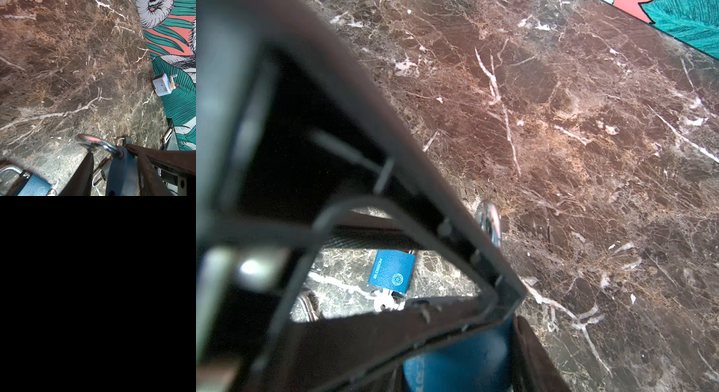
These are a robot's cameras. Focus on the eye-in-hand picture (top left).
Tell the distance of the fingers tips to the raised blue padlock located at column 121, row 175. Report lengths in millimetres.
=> About 19 mm straight-line.
